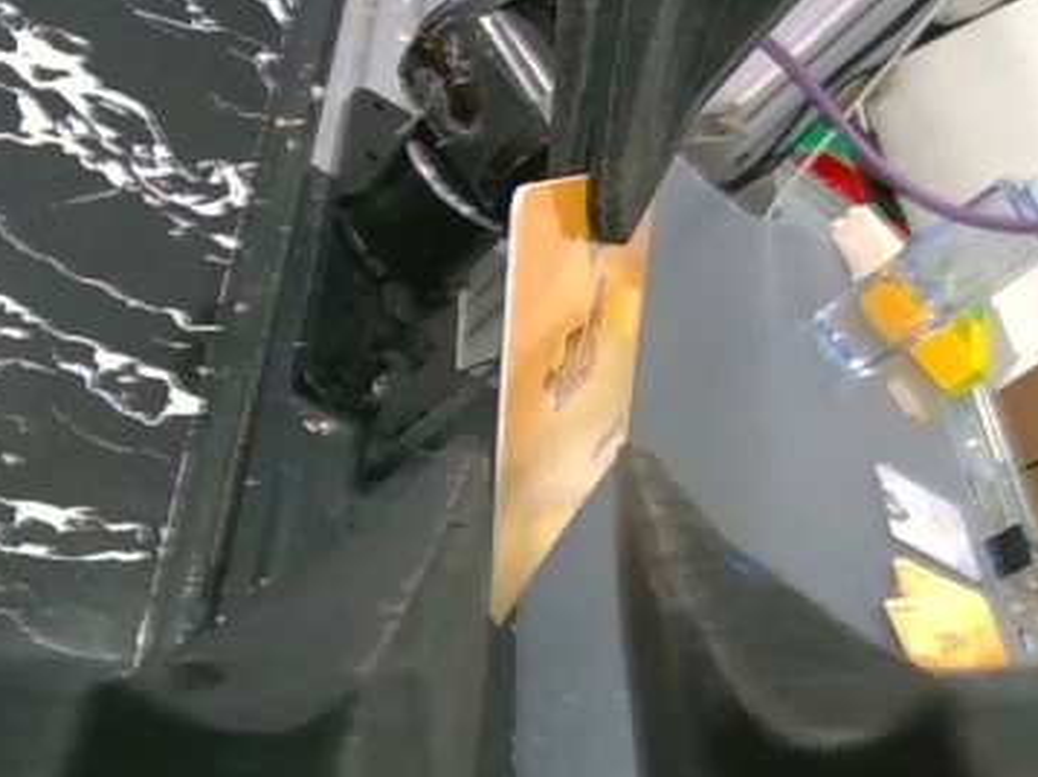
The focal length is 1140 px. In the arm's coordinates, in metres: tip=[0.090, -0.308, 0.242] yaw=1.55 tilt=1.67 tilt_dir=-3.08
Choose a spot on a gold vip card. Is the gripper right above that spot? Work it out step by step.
Gold vip card: pixel (575, 288)
Spot straight below the gripper: (545, 471)
Gap right in the image ≈ -0.004 m
Gap up in the image ≈ 0.022 m
Image right, in the arm's axes = (cos(yaw), sin(yaw)) = (cos(1.55), sin(1.55)) = (0.021, 1.000)
Image up, in the arm's axes = (-sin(yaw), cos(yaw)) = (-1.000, 0.021)
Move = gap right * image right + gap up * image up = -0.004 * (0.021, 1.000) + 0.022 * (-1.000, 0.021) = (-0.022, -0.004) m
Target = tip + move = (0.090, -0.308) + (-0.022, -0.004) = (0.068, -0.312) m
Distance to move = sqrt((-0.022)^2 + (-0.004)^2) = 0.022 m
Lined up (within 0.02 m)? 0.022 >= 0.02, so no
